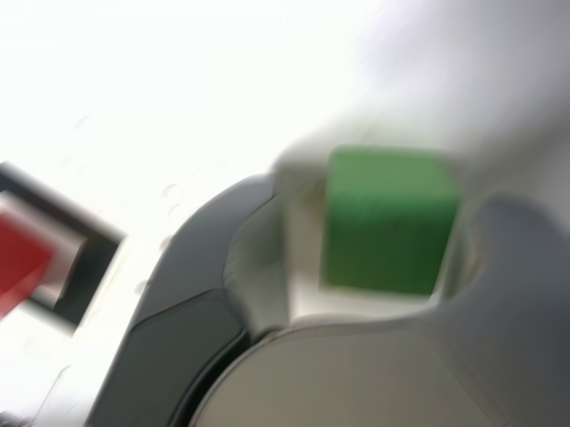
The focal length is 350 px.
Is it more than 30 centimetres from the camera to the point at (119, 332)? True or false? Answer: False.
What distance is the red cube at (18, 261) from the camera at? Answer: Approximately 17.9 centimetres.
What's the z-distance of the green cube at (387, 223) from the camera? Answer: About 10.5 centimetres from the camera.
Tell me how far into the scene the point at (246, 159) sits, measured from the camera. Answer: 14.9 centimetres or so.
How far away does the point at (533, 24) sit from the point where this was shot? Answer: The point at (533, 24) sits about 11.0 centimetres away.
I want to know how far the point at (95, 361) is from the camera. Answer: 24.4 centimetres from the camera.
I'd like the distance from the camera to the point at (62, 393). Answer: Approximately 27.4 centimetres.
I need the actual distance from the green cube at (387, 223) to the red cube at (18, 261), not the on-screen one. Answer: Close to 18.6 centimetres.
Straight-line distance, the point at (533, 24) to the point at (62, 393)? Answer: Around 36.5 centimetres, point to point.
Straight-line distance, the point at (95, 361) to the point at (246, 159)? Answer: About 19.8 centimetres apart.
